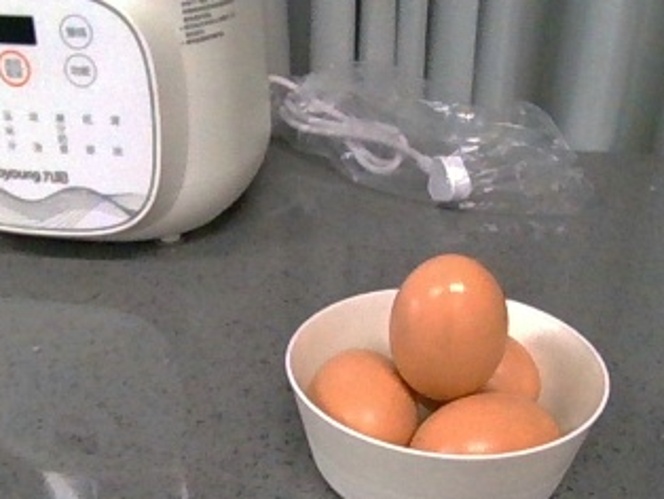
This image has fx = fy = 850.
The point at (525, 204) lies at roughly 0.585 meters from the camera.
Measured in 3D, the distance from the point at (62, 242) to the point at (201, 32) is 0.158 meters.
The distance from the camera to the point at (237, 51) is 0.498 meters.
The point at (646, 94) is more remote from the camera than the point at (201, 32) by 0.258 meters.
